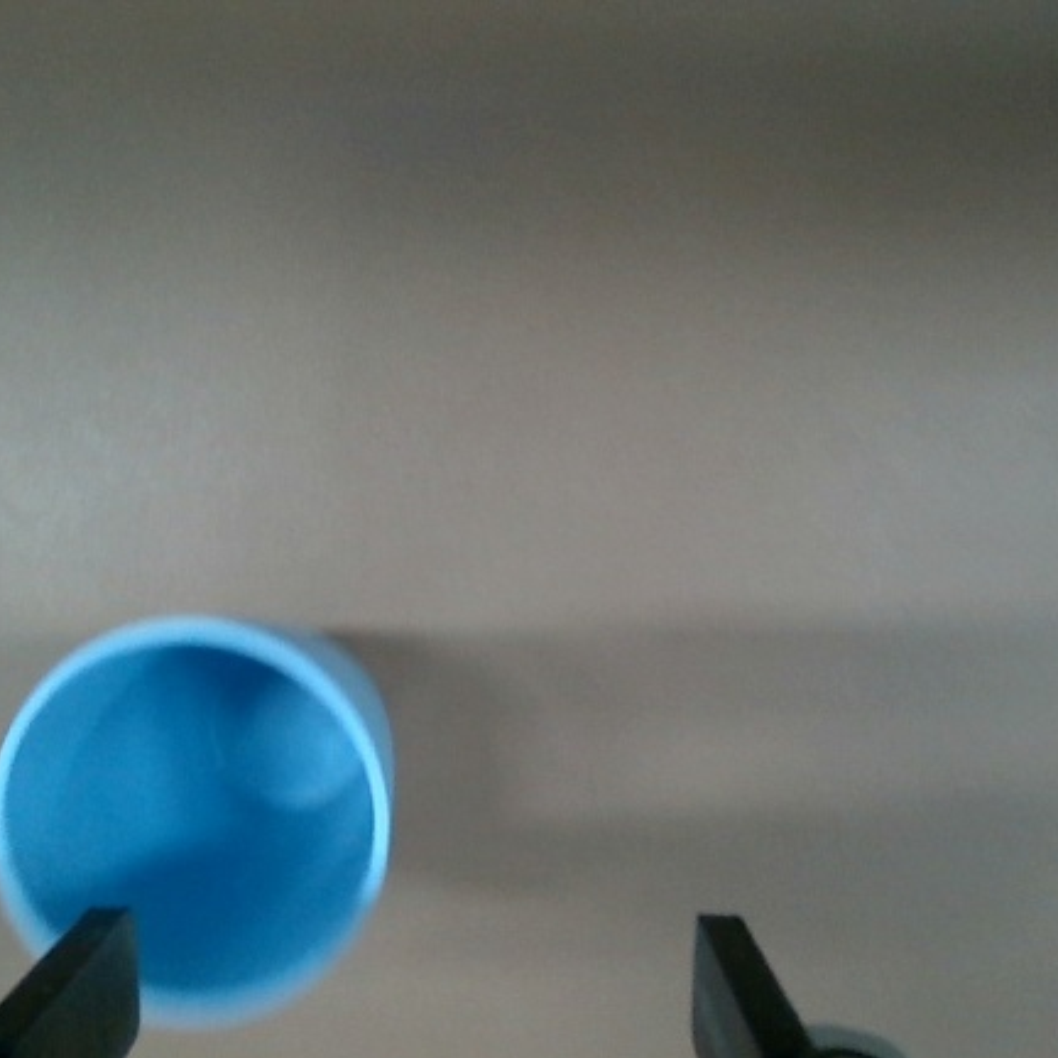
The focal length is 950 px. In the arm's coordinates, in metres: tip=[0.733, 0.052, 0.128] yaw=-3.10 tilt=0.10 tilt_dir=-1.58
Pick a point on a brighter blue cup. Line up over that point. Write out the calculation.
Brighter blue cup: at (194, 772)
Spot straight below the gripper: (445, 780)
Offset right in the picture: about -0.070 m
Offset up in the picture: about 0.009 m
Picture right, in the arm's axes = (cos(yaw), sin(yaw)) = (cos(-3.10), sin(-3.10)) = (-0.999, -0.042)
Picture up, in the arm's axes = (-sin(yaw), cos(yaw)) = (0.042, -0.999)
Move = offset right * picture right + offset up * picture up = -0.070 * (-0.999, -0.042) + 0.009 * (0.042, -0.999) = (0.070, -0.006) m
New position = tip + move = (0.733, 0.052) + (0.070, -0.006) = (0.803, 0.046) m
Distance to move = sqrt(0.070^2 + (-0.006)^2) = 0.070 m
Lined up before moving (within 0.02 m)? 0.070 >= 0.02, so no
